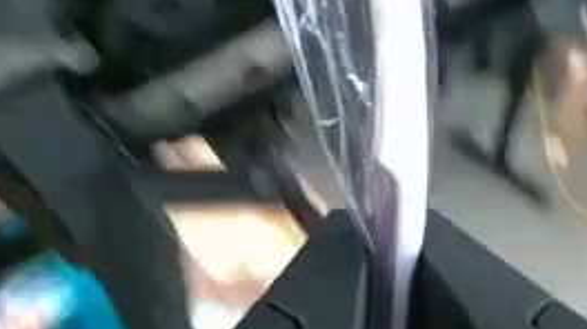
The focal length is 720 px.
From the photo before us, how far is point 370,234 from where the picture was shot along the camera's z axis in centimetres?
9.2

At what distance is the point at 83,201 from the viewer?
161mm

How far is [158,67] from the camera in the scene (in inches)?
7.60

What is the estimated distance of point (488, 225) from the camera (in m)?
2.954

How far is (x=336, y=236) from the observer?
0.306ft

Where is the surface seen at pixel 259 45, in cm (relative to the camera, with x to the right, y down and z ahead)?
(-0.9, -3.2, 19.0)

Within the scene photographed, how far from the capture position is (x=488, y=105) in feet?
12.093

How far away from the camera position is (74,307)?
51.5cm

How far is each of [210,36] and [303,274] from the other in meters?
0.120

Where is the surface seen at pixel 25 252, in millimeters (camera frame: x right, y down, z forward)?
(-74, 24, 204)

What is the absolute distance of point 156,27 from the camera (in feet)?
0.621

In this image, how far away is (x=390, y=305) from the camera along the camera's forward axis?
3.60 inches

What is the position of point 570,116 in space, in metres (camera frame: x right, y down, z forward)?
(1.582, -0.275, 4.024)

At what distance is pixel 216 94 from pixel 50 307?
1.099 feet
